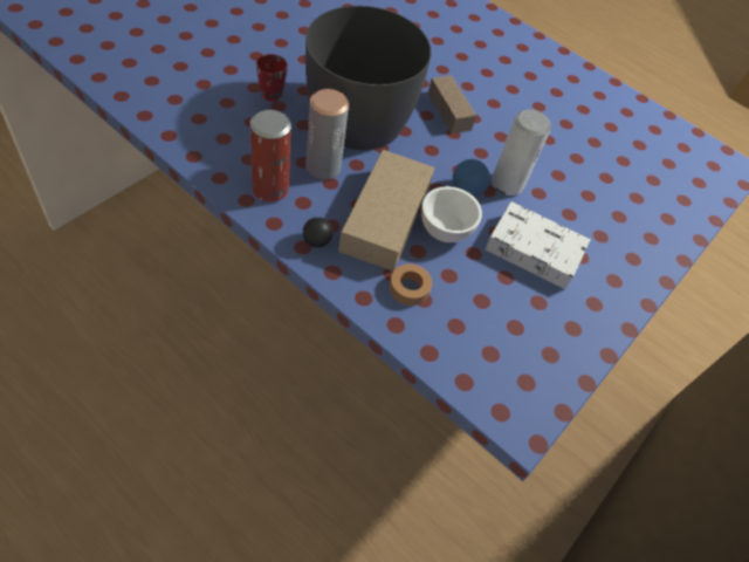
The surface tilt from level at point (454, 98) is 0 degrees.
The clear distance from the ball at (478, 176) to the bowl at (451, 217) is 2.1 centimetres.
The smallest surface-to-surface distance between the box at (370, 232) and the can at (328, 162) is 5.2 centimetres.
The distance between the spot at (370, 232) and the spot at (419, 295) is 10.9 centimetres.
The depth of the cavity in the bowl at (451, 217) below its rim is 3.8 centimetres.
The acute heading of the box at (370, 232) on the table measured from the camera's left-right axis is 71 degrees.
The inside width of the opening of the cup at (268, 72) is 4.7 centimetres.
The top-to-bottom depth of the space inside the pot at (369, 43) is 14.2 centimetres.
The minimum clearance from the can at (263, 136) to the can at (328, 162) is 4.0 centimetres.
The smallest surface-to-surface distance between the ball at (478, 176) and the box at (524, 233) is 4.3 centimetres.
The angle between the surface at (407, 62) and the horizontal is 84 degrees.
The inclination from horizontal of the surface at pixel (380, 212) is 0 degrees.
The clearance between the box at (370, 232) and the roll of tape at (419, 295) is 0.6 centimetres.
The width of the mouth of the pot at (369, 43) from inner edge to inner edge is 18.2 centimetres.
